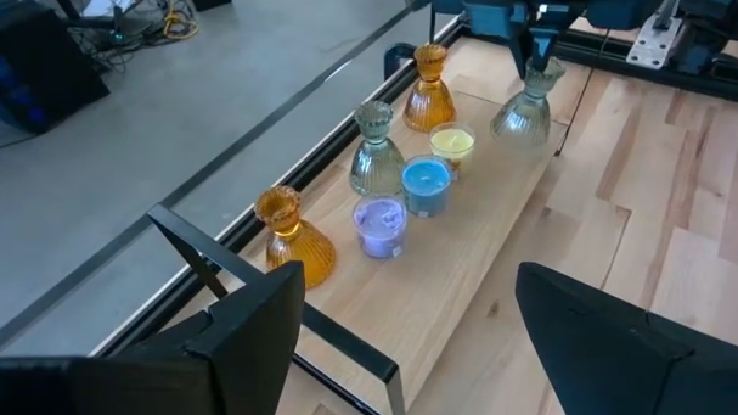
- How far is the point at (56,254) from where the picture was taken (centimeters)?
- 159cm.
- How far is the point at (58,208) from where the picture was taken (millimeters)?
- 1756mm.
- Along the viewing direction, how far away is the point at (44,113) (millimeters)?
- 2091mm.
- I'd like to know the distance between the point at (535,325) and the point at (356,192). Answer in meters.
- 0.36m.
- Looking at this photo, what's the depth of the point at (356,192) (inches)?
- 17in.
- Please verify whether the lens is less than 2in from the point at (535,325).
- No.
